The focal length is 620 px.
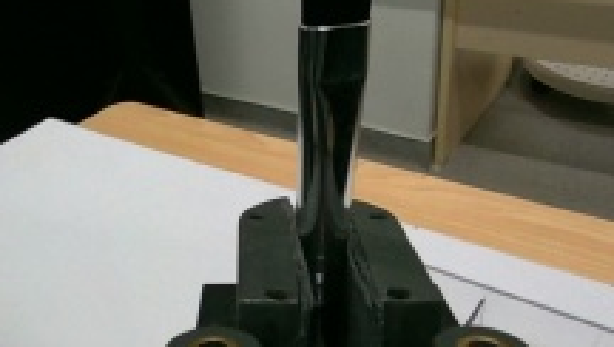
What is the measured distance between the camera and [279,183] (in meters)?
0.534

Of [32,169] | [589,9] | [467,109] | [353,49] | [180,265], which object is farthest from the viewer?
[467,109]

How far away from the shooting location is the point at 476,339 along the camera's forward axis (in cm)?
7.3

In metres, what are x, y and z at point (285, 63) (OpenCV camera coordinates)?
(-0.063, -0.301, 1.736)

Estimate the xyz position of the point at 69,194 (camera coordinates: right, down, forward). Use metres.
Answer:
(-0.199, 0.018, 0.505)

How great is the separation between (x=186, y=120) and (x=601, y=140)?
4.630 feet

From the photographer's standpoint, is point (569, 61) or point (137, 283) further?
point (569, 61)

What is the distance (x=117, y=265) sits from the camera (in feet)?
1.386

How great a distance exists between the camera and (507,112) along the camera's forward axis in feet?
6.220

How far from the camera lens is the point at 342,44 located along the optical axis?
0.083m

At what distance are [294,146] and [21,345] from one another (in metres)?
0.310

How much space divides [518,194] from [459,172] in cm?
16.4

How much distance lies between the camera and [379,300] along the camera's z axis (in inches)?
3.01

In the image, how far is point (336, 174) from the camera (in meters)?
0.091

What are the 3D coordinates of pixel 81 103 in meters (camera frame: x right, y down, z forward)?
(-0.611, -0.188, 1.640)

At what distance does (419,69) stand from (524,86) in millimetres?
633

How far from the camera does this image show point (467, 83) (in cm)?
168.1

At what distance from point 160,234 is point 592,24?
1.193m

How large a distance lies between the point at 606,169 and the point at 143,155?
1387mm

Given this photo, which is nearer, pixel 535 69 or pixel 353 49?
pixel 353 49

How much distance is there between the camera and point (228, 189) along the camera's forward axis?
497mm

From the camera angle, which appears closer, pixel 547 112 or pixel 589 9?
pixel 589 9

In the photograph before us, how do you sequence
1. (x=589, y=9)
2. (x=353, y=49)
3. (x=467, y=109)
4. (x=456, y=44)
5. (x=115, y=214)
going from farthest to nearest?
(x=467, y=109) > (x=456, y=44) > (x=589, y=9) > (x=115, y=214) > (x=353, y=49)
